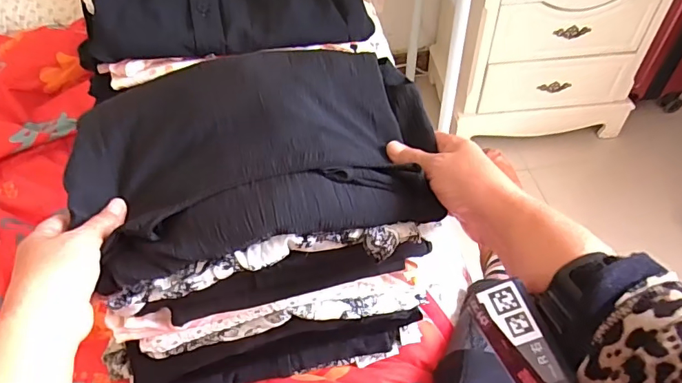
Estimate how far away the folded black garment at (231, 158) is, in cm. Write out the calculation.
Edge pixels: (68, 204), (432, 124)
Physical size: about 31.6 cm
Size in pixels = sqrt((432 - 68)^2 + (204 - 124)^2) = 373 px
Focal length: about 470 px
Distance from the camera = focal length * physical size / size in pixels = 470 * 31.6 / 373 = 39.8 cm
